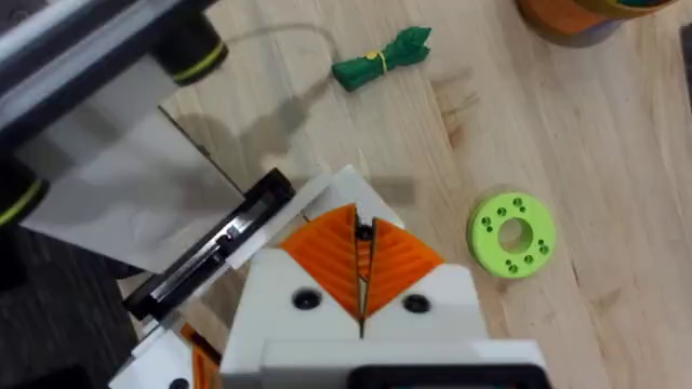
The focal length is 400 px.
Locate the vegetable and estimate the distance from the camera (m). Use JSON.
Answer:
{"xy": [382, 58], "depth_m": 0.386}

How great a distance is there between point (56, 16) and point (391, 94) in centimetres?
34.1

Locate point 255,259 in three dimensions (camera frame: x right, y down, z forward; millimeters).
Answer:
(-38, 28, 158)

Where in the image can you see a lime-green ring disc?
(511,232)

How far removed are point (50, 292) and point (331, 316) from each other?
1.436 metres

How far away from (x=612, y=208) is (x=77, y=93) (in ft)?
1.633

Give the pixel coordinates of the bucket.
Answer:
(579, 13)

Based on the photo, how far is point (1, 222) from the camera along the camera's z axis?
10.3cm

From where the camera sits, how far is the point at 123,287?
15.18 inches

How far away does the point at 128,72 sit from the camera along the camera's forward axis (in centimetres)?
11.7

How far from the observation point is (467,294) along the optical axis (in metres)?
0.139

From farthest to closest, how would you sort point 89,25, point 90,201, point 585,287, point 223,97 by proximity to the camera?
point 585,287 → point 223,97 → point 90,201 → point 89,25

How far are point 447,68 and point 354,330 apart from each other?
0.357 meters

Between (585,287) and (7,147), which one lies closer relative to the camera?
(7,147)

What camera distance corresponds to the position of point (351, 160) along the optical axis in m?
0.407

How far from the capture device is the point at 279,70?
397mm

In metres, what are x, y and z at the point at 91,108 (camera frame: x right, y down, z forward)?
(-0.077, -0.024, 0.118)

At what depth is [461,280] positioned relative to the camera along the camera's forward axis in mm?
146

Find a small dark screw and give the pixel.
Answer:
(366, 230)

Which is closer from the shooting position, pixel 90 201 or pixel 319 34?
pixel 90 201

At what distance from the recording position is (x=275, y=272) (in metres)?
0.149
